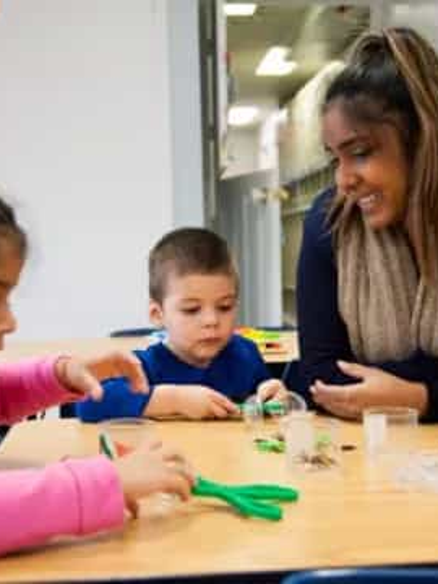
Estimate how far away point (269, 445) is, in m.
1.090
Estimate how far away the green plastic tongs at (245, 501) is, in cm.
85.1
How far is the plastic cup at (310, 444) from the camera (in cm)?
101.7
